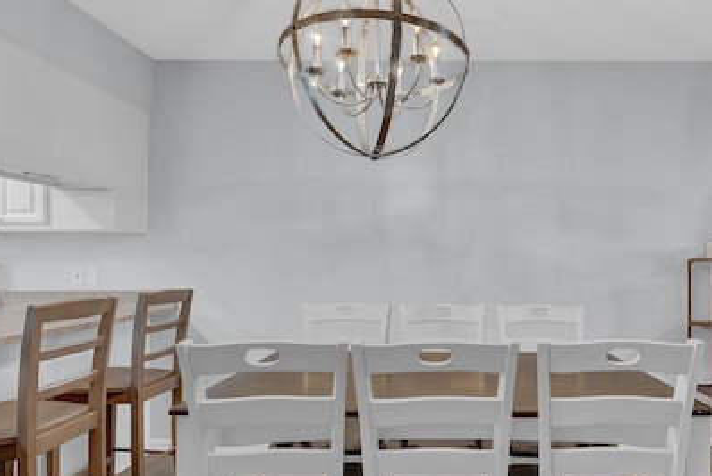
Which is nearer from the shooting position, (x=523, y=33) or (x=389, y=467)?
(x=389, y=467)

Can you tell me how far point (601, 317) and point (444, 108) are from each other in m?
1.67

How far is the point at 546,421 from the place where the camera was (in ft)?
5.23

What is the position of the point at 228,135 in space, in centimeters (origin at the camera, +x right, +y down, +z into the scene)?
(-80, -65, 419)

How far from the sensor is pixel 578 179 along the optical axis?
3877 millimetres

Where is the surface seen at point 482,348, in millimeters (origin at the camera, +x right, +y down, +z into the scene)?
(323, 281, 1561)

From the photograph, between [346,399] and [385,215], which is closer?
[346,399]

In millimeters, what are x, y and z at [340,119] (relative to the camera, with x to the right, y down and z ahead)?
(-83, -755, 4078)

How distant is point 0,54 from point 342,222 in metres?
1.92

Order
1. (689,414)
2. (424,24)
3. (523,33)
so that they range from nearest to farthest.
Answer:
(689,414) < (424,24) < (523,33)

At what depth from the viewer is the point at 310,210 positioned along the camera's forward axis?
4.08m

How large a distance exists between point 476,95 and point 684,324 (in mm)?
1971

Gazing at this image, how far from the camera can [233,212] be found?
414 cm

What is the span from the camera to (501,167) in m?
3.94

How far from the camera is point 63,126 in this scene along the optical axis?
3.42m

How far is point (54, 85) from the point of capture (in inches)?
133

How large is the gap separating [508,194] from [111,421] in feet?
8.49

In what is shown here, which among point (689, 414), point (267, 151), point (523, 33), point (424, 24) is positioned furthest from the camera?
point (267, 151)

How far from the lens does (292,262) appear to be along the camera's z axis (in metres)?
4.08

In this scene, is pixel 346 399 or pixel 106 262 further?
pixel 106 262

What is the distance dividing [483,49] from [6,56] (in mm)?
2447

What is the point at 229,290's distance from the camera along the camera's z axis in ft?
13.5

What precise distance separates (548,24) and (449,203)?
121cm
